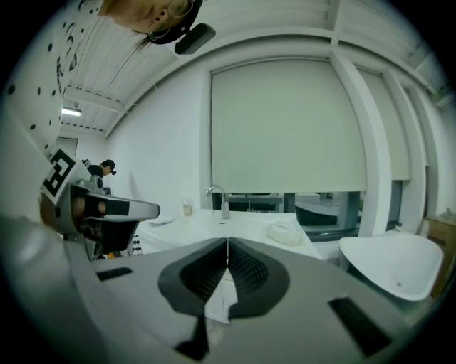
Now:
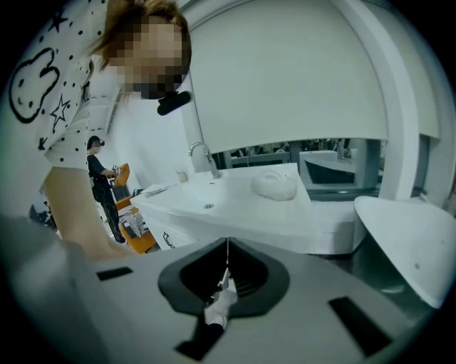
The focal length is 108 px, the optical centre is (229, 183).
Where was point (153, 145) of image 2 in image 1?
[159, 170]
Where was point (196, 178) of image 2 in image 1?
[203, 214]
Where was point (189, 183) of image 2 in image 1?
[194, 218]
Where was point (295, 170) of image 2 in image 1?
[294, 219]
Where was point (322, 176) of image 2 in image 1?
[308, 219]
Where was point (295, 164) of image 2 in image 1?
[294, 214]
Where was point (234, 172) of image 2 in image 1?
[242, 215]
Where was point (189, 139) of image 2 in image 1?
[200, 177]
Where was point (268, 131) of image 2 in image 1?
[273, 182]
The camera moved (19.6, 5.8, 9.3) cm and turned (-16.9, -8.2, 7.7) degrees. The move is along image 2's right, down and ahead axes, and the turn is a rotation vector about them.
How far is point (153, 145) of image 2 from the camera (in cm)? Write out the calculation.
In image 1: (159, 170)
Lens distortion: too large to triangulate
Estimated depth ≈ 107.0 cm
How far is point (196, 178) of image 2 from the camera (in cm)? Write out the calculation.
In image 1: (203, 214)
Lens distortion: small
With the camera's turn undone = (203, 214) rotated by (16.9, 8.2, -7.7) degrees = (222, 183)
Disparity in x = 222 - 196 = 26 px
Pixels from centre = 222 - 229 = -7 px
Depth = (focal length * move right - pixels from centre * move ahead) / disparity = (108 * 19.6 - (-7) * 9.3) / 26 = (2116.8 - (-65.1)) / 26 = 2181.9 / 26 = 83.9 cm
